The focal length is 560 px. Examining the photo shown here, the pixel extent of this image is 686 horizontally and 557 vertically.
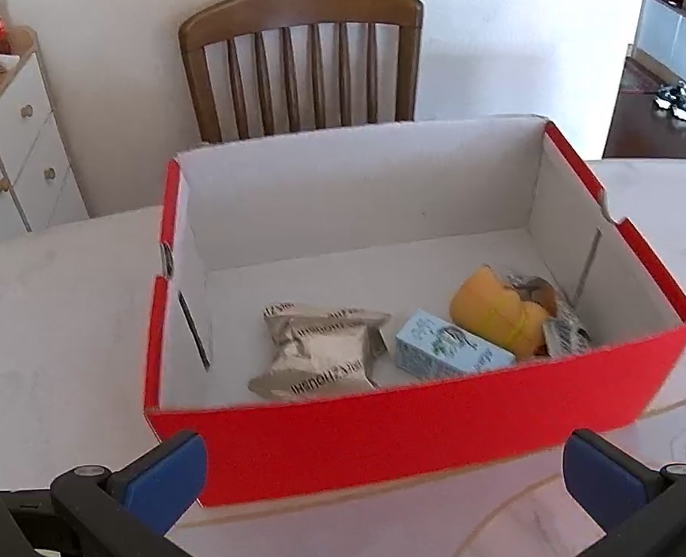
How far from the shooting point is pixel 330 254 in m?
0.441

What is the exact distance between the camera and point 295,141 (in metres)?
0.372

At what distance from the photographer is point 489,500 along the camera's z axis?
29.3cm

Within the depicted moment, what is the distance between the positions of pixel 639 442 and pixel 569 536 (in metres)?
0.083

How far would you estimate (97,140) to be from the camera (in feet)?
3.485

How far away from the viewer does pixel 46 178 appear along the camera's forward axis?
91.5 cm

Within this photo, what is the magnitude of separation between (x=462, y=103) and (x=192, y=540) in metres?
1.081

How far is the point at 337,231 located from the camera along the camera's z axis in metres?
0.428

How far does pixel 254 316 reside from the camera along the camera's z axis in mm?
399

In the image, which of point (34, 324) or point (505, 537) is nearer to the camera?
point (505, 537)

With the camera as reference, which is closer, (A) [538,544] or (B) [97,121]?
(A) [538,544]

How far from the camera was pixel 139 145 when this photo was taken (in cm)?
109.0

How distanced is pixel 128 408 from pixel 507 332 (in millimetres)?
248

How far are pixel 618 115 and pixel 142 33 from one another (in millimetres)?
1983

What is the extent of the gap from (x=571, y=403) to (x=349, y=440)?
0.117m

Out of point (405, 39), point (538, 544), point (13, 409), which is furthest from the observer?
point (405, 39)

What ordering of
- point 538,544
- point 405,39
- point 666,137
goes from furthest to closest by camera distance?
point 666,137
point 405,39
point 538,544

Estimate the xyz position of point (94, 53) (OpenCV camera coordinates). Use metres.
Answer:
(-0.477, -0.427, 0.936)

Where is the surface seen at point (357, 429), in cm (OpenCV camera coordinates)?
(0.6, 6.7, 24.6)

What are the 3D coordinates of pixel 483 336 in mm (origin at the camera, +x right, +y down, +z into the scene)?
(88, 36, 342)

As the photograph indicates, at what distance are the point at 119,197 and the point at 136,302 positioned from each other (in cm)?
84.1

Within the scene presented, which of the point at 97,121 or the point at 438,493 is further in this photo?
the point at 97,121

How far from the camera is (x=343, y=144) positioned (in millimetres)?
379
